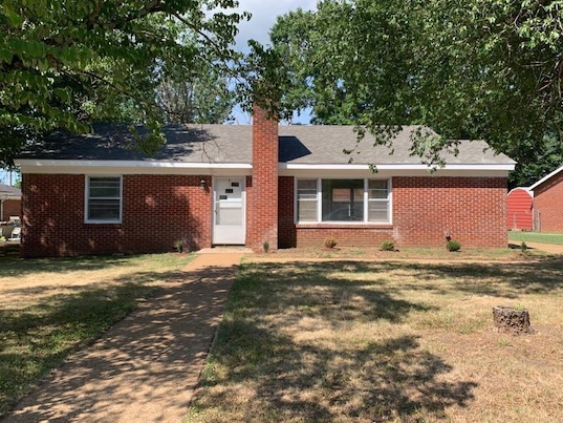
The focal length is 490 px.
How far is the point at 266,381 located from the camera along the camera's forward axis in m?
4.16

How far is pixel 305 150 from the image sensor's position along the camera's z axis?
52.7 feet

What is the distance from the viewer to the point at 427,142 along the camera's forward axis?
12116 mm

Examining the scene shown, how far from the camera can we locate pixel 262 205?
14.5 meters

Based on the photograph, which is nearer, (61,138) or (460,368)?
(460,368)

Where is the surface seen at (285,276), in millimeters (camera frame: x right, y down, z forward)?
(85, 1312, 9861)

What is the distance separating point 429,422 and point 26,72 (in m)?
3.94

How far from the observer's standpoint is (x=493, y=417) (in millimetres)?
3485

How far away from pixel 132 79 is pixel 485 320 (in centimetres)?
686

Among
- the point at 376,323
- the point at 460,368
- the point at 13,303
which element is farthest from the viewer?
the point at 13,303

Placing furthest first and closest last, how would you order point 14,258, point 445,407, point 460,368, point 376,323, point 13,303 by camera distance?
point 14,258 → point 13,303 → point 376,323 → point 460,368 → point 445,407

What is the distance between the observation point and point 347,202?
51.5 ft

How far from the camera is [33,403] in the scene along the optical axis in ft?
12.5

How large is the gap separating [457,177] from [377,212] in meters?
2.73

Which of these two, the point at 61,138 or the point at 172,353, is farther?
the point at 61,138

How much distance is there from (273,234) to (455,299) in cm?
770

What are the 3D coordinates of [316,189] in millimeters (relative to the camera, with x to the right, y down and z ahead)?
(1110, -710, 15583)

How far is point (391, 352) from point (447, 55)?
16.9ft

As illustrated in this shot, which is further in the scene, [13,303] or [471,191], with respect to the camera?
[471,191]

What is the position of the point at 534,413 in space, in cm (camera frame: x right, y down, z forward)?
(182, 145, 355)

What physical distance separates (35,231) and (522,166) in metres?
37.2

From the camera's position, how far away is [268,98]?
27.8ft

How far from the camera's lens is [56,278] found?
32.7 feet
